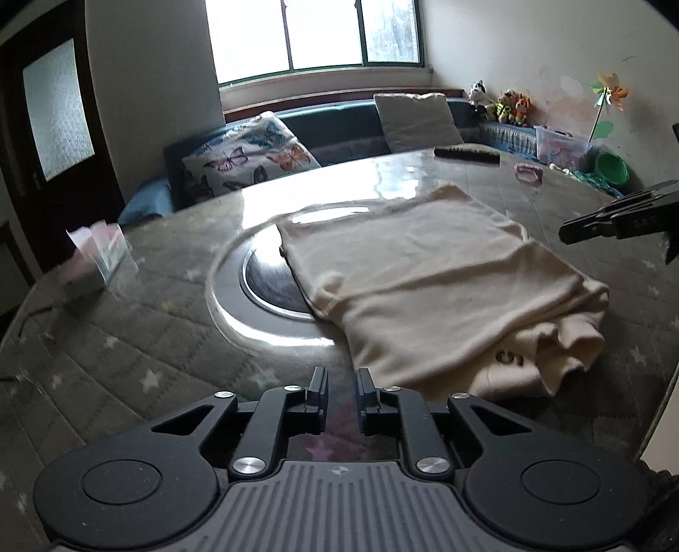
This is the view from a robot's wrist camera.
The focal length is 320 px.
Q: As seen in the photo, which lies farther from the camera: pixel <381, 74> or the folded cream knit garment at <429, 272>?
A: Pixel <381, 74> is deeper.
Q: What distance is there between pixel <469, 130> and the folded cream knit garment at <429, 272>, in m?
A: 2.32 m or so.
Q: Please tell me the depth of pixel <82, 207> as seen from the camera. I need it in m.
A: 1.55 m, roughly.
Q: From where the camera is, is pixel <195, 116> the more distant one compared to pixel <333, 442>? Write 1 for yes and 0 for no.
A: 1
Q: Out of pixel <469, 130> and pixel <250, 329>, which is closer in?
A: Going with pixel <250, 329>.
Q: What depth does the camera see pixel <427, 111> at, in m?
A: Looks like 1.81 m.
